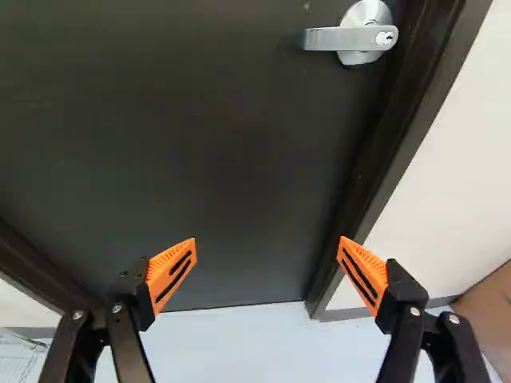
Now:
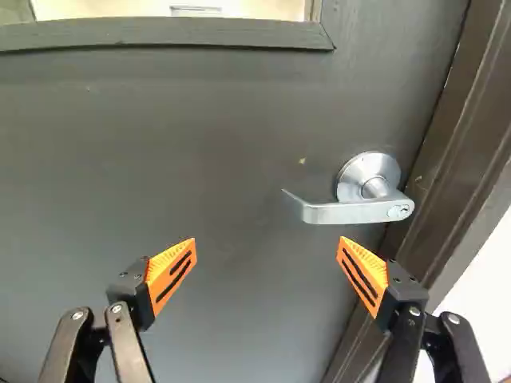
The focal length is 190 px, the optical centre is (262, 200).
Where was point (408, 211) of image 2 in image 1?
[392, 39]
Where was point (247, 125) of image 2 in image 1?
out of view
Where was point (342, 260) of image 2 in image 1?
on the gripper
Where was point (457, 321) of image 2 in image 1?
on the gripper
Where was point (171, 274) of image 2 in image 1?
on the gripper
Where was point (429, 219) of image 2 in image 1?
[414, 62]
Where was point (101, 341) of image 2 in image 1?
on the gripper
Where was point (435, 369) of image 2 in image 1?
on the gripper
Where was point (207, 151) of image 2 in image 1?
out of view
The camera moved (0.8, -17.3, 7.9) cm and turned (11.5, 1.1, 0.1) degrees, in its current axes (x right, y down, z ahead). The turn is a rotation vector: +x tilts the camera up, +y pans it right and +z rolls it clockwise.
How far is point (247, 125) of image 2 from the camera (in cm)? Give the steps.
Match in image 1: out of view, so can't triangulate
Estimated depth ≈ 21.7 cm
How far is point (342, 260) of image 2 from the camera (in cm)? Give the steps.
Match in image 1: it moves with the camera, so can't triangulate
Estimated depth ≈ 17.3 cm
